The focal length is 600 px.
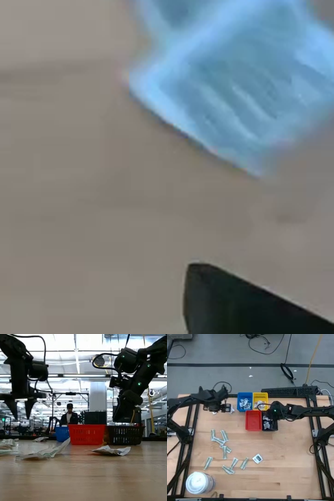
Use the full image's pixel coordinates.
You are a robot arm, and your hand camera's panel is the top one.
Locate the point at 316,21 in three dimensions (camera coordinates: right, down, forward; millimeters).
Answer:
(41, -42, 188)

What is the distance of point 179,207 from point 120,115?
3.5 cm

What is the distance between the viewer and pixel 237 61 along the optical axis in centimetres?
18.5

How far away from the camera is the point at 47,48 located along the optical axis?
180mm

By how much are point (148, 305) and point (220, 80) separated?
0.074 metres

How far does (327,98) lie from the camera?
0.190 m

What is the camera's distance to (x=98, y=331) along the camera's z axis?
19.3 centimetres

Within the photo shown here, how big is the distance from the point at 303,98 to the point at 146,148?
4.7 centimetres

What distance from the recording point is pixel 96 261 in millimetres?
190

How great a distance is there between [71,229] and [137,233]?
2.1 centimetres

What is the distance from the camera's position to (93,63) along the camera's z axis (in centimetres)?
18.4

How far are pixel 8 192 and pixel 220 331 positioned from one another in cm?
10.5

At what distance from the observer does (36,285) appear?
186mm

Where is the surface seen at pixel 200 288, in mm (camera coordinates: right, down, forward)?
(5, 20, 101)

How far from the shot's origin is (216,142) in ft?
0.627

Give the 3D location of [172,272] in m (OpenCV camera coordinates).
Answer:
(0.001, 0.034, 0.197)

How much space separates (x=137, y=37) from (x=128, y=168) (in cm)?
4.0

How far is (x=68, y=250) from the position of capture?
0.616 ft
